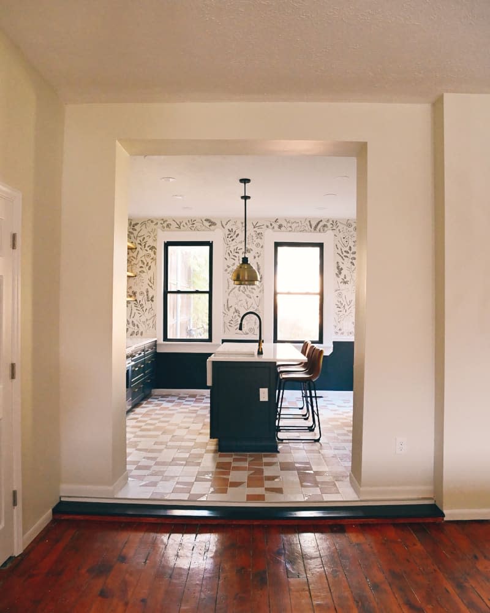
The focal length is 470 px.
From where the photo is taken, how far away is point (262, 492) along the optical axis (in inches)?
134

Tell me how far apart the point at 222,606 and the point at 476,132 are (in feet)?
10.4

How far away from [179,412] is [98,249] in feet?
10.6

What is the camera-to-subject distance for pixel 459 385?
3.14m

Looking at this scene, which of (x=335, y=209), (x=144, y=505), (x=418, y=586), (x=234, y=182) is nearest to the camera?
(x=418, y=586)

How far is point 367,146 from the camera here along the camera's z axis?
3.26 m

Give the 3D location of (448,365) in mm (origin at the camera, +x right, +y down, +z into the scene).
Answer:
(1342, 386, 3133)

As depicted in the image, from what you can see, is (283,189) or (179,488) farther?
(283,189)

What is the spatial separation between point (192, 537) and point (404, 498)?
1465mm

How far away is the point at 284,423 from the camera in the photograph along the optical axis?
547cm

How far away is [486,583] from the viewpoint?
2.40 metres

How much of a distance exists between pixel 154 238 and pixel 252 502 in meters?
5.07

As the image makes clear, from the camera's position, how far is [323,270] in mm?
7457

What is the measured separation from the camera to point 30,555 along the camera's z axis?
2627 millimetres

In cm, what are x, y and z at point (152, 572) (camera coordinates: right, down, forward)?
(-48, 138, 247)

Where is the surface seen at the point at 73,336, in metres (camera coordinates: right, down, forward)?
(-1.18, 0.20, 3.26)

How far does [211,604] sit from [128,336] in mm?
5603

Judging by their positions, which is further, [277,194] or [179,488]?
[277,194]

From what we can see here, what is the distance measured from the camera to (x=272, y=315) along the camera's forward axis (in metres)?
7.39

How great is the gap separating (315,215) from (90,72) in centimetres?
478

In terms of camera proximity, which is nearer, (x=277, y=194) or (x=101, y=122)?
(x=101, y=122)

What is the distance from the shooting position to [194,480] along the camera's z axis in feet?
11.8

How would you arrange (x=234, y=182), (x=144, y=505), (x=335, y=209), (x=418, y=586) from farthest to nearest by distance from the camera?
(x=335, y=209) → (x=234, y=182) → (x=144, y=505) → (x=418, y=586)
